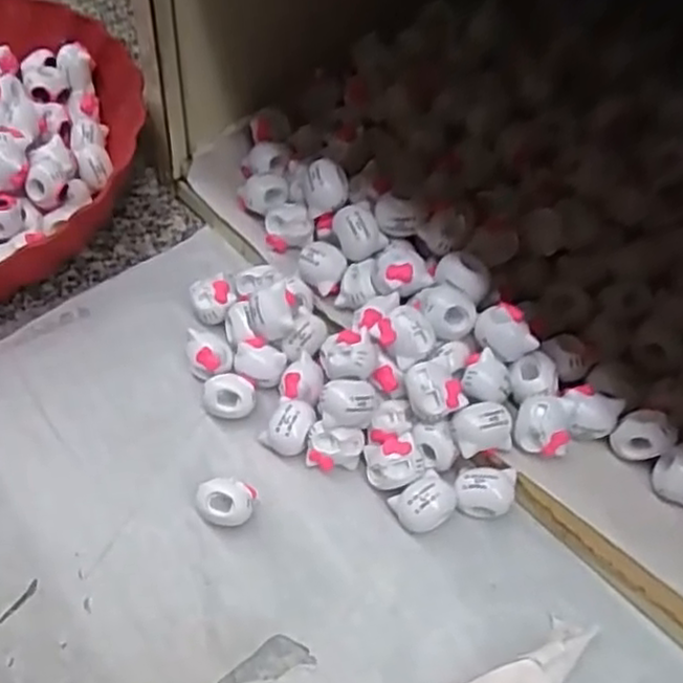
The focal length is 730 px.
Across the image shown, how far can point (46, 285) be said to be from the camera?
1.316 feet

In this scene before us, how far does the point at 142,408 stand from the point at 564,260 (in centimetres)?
21.4

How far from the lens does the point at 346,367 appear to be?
330 mm

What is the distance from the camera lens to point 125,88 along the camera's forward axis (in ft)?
1.505

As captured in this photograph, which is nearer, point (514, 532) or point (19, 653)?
point (19, 653)

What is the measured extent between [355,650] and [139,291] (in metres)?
0.225

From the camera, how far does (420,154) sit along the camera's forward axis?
41.2 cm

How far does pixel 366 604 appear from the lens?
0.296 meters

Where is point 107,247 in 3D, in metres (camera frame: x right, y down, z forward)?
(-0.136, -0.052, 0.424)

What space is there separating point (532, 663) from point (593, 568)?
55 mm

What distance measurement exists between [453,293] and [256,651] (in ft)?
0.574

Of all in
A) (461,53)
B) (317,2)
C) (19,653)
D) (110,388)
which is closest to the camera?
(19,653)

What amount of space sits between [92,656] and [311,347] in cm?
17.8

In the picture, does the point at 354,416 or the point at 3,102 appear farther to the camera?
the point at 3,102

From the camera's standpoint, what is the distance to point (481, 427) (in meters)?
0.319

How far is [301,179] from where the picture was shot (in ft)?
1.341

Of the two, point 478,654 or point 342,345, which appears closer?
point 478,654

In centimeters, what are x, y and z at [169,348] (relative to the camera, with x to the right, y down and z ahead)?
(-9.0, 0.5, 37.6)

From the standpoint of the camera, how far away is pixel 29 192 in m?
0.396

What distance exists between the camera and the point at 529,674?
0.883ft

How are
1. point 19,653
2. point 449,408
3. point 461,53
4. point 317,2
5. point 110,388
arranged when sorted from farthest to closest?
point 461,53 → point 317,2 → point 110,388 → point 449,408 → point 19,653

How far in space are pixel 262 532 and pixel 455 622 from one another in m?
0.090

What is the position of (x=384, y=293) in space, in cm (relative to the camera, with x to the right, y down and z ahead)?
(1.8, -1.9, 35.8)
